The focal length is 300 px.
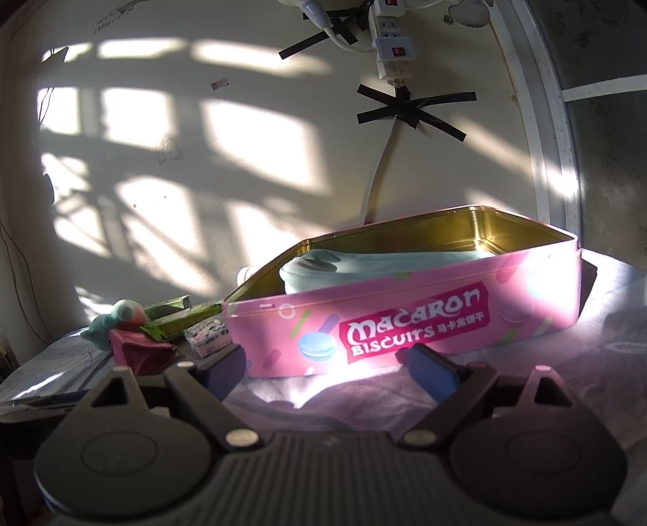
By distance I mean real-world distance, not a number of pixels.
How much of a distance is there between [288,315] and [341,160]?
35.0 cm

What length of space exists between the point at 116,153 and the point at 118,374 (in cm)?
60.2

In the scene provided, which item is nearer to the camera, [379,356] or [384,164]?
[379,356]

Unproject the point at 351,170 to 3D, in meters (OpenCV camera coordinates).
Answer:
(0.033, -0.184, 0.486)

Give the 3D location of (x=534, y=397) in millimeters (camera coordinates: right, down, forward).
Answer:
(56, 33, 64)

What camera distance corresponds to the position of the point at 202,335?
31.4cm

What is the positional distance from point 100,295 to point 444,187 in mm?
770

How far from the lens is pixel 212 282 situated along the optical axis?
0.544m

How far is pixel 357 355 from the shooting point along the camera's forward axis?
0.220 meters

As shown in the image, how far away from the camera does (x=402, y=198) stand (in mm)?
502

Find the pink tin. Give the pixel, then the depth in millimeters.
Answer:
(404, 307), 202 millimeters

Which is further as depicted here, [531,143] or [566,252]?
[531,143]

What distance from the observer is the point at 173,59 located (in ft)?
1.319

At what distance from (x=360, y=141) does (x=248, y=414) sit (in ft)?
1.450

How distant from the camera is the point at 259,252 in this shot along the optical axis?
0.528m

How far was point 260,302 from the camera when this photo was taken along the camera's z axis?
8.69 inches

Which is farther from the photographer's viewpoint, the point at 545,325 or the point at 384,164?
the point at 384,164

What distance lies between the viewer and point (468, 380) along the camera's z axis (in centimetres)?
8.1
